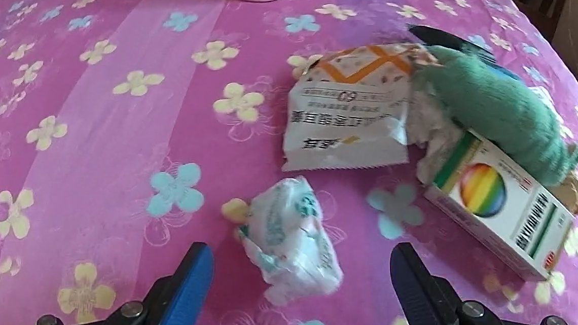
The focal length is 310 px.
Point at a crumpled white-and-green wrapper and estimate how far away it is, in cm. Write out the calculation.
Position in the image: (295, 245)
Endpoints: (247, 256), (324, 230)
Apparent span = √((324 − 247)² + (256 − 230)²) = 81 px
Real span ≈ 3.6 cm
Depth = focal length × real span ÷ apparent span = 310 × 3.6 ÷ 81 = 13.8 cm
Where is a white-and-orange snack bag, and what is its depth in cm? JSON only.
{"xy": [346, 118], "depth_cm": 19.4}
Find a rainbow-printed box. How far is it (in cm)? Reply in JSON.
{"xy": [498, 205], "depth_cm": 15.8}
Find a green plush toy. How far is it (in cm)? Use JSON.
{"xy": [488, 108], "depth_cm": 15.5}
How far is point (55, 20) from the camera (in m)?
0.288
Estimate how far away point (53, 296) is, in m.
0.127
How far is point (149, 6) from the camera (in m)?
0.304
